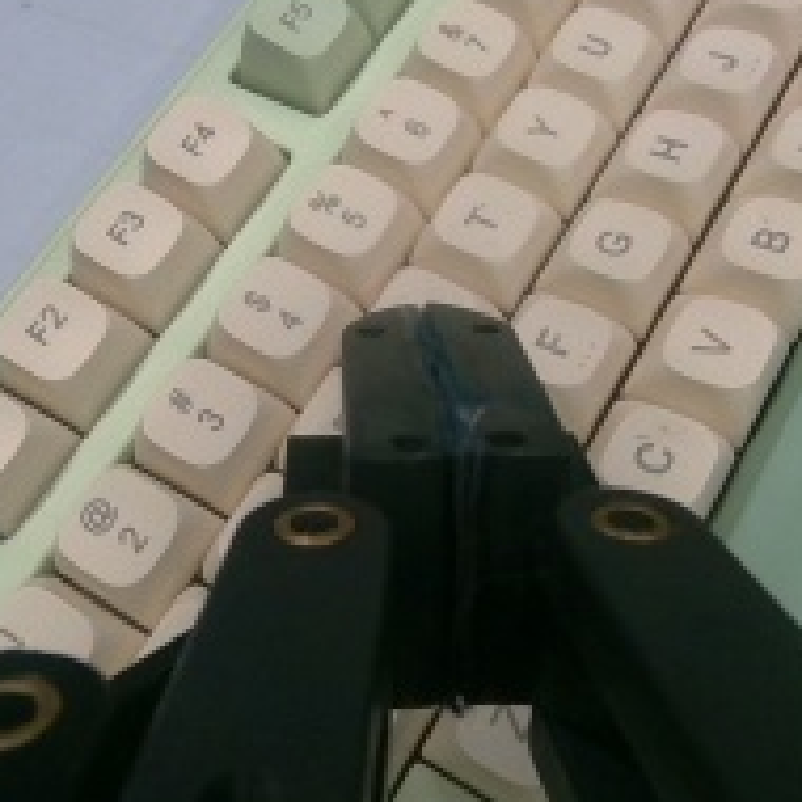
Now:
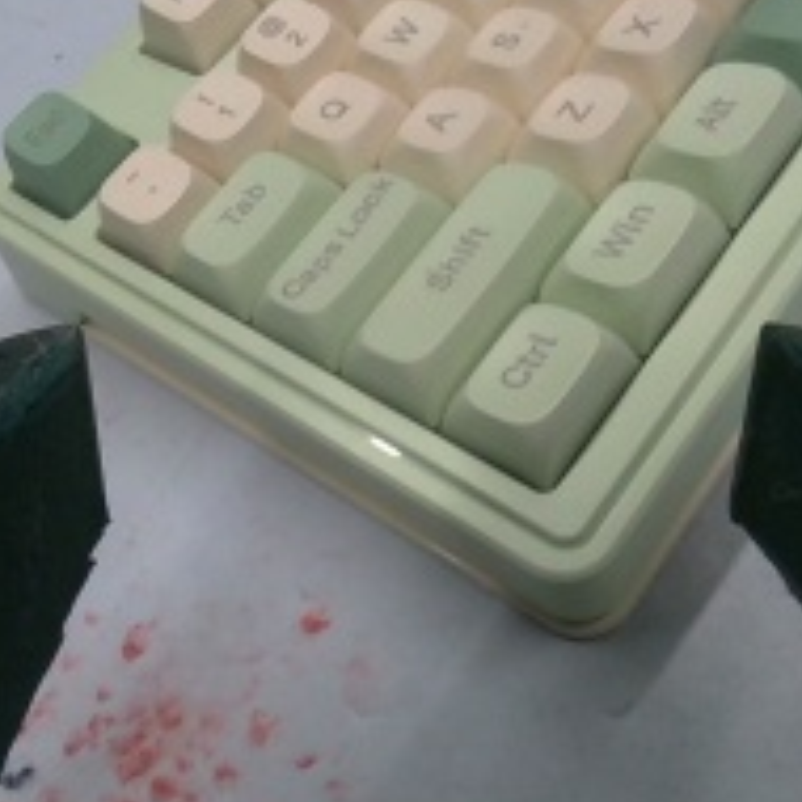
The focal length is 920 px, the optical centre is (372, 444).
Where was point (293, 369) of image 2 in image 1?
out of view
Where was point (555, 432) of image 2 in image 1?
out of view
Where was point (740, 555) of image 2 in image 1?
out of view
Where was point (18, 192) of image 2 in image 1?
out of view
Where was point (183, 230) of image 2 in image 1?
out of view
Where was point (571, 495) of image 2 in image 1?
out of view
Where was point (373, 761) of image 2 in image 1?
out of view
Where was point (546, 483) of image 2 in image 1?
out of view
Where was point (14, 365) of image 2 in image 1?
on the gripper
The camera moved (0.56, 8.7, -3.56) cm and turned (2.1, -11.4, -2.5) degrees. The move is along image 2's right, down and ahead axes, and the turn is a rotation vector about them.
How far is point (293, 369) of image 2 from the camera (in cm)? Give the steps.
Same point in image 1: out of view, so can't triangulate
Estimated depth ≈ 13.8 cm
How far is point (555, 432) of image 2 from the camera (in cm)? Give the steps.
Same point in image 1: out of view, so can't triangulate
Estimated depth ≈ 11.7 cm
